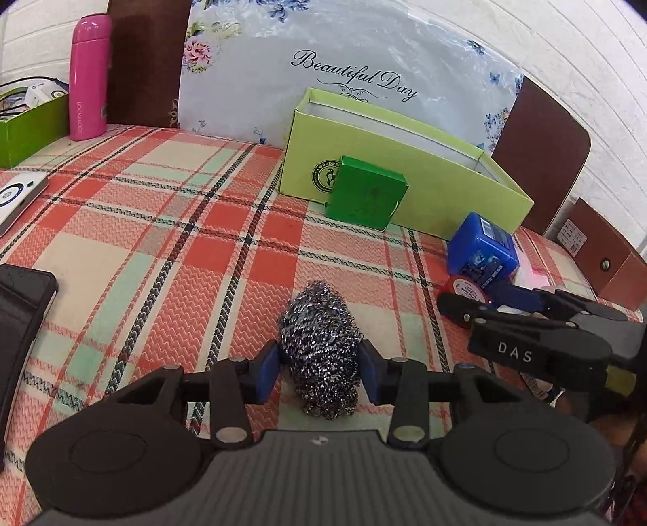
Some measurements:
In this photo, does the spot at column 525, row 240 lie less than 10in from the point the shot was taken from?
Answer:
no
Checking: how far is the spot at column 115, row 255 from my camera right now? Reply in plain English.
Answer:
7.3in from the camera.
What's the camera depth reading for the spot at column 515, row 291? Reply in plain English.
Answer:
The spot at column 515, row 291 sits about 8.4in away.
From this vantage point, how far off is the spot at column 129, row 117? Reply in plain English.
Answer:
14.3in.
